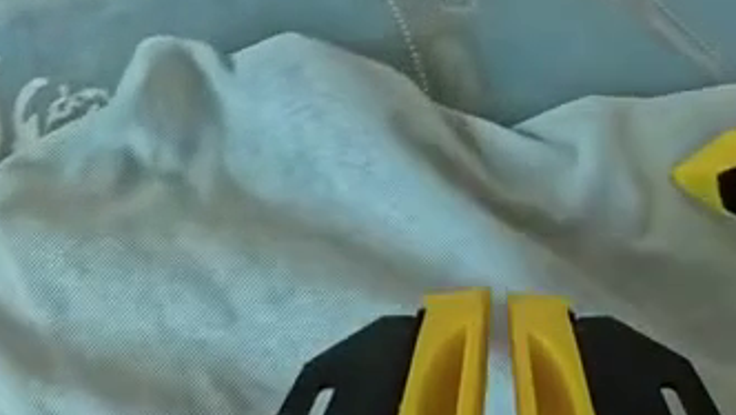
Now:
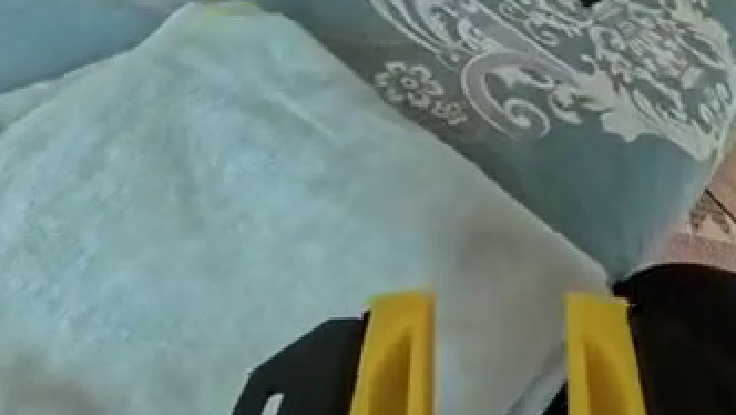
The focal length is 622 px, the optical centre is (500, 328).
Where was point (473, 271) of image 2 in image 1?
out of view
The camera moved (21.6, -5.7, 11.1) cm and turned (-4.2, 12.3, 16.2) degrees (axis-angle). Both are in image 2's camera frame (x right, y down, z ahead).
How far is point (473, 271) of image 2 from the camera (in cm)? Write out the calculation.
Same point in image 1: out of view, so can't triangulate
Depth by eye ≈ 33.7 cm
